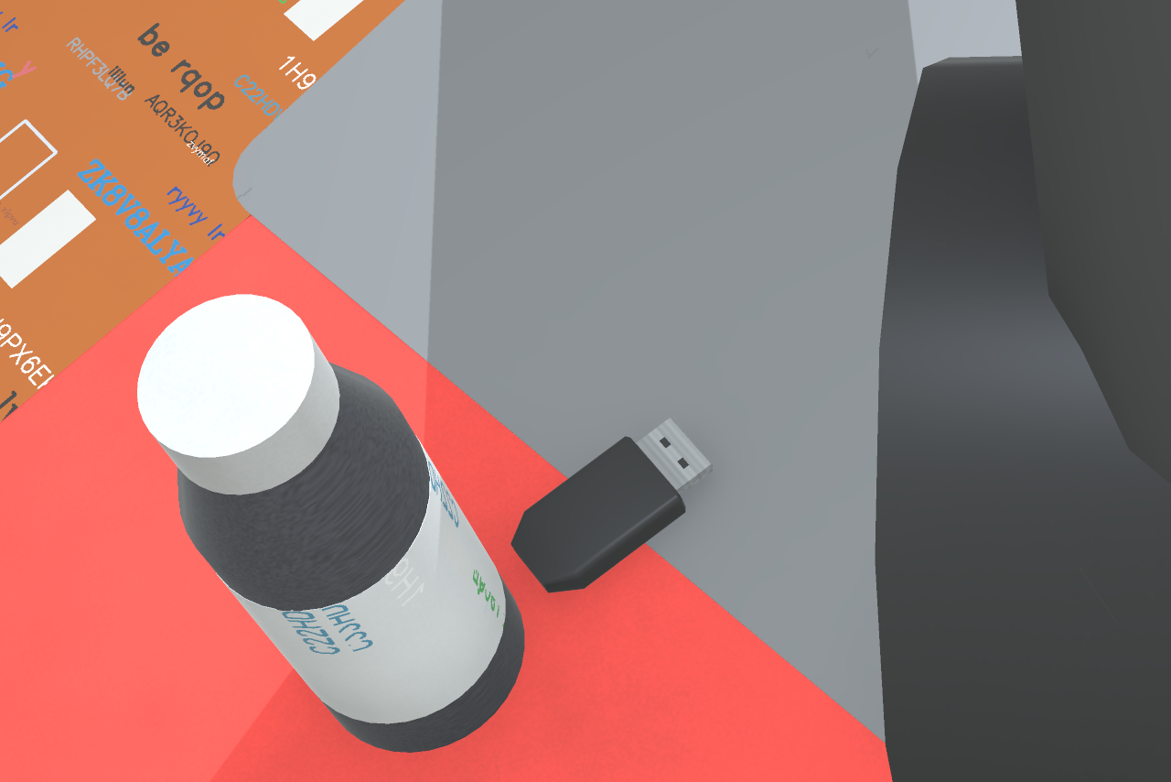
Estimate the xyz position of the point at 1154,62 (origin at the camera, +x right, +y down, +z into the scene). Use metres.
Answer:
(0.051, -0.029, 0.232)

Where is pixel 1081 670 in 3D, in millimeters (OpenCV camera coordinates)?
(56, 32, 293)

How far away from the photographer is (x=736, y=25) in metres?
0.566

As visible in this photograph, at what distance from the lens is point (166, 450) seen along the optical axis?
414 mm

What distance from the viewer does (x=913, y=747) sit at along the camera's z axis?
30.2 cm

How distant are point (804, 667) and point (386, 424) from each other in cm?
10.2

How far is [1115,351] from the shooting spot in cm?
27.5

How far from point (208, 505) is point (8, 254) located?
1.261 metres

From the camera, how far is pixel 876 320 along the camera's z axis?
0.521 m

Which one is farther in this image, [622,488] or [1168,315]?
[622,488]

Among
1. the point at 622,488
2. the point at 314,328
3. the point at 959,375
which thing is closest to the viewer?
the point at 959,375

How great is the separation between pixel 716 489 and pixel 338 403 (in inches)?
4.39

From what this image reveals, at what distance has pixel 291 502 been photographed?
422 mm

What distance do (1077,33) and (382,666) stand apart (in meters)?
0.252

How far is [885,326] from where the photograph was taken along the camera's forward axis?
0.296m

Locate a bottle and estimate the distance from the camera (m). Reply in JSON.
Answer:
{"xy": [330, 526], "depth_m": 0.428}

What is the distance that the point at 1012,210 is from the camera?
0.299 meters

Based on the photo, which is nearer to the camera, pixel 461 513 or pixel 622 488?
pixel 461 513
